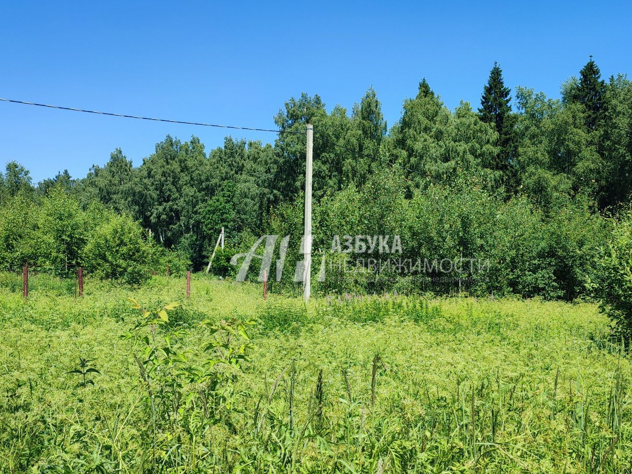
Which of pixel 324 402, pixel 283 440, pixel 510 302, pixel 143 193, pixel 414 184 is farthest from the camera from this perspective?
pixel 143 193

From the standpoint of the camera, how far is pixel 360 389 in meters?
3.52

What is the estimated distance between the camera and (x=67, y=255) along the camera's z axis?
2327 cm

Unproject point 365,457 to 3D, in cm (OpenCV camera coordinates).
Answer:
(21, 93, 194)

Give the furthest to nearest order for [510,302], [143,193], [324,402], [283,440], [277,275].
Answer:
1. [143,193]
2. [277,275]
3. [510,302]
4. [324,402]
5. [283,440]

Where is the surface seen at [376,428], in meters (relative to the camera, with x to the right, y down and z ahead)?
(0.34, 1.07, 2.58)

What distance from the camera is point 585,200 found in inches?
1032

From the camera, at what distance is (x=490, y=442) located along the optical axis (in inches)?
77.9

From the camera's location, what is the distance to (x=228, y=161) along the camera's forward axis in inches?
2216

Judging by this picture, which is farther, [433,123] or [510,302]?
[433,123]

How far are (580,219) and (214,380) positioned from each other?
22.9 metres

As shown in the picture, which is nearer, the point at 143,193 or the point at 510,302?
the point at 510,302

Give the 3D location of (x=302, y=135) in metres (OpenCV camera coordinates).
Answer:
(-0.89, -7.62, 36.40)

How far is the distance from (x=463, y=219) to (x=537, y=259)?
4.19 metres

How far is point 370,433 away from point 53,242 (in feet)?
79.5

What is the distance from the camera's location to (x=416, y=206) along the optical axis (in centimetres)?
1983

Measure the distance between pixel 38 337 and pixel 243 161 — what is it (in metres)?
48.5

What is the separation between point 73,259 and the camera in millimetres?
23302

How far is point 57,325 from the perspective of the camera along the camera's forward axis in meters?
9.21

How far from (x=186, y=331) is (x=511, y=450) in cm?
189

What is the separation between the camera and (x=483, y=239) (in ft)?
62.3

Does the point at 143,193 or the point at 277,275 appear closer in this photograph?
the point at 277,275

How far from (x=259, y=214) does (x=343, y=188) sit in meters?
13.2
